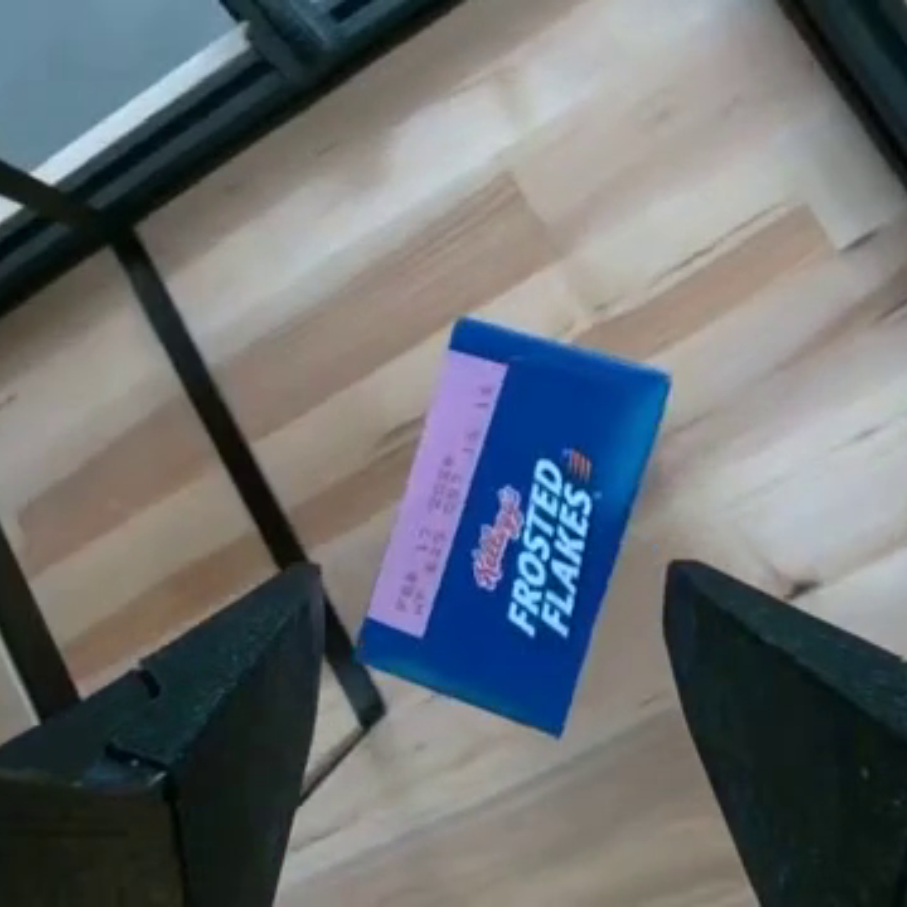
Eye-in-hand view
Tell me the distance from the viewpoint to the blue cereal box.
That's 156mm.
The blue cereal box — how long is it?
Roughly 71mm.
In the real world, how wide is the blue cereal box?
Just about 41mm.
